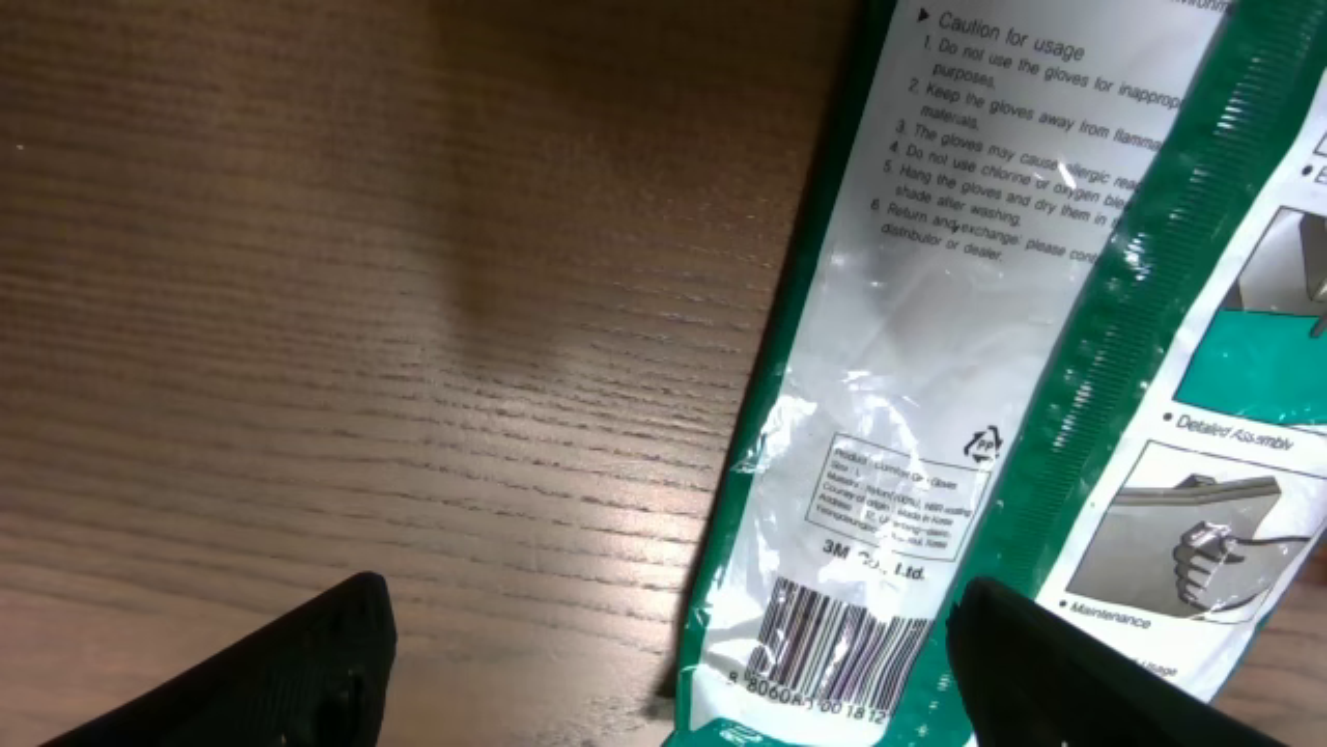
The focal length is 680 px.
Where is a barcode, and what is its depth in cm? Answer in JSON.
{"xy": [836, 654], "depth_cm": 15.2}
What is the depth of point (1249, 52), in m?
0.111
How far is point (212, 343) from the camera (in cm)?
13.9
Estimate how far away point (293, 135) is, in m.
0.126
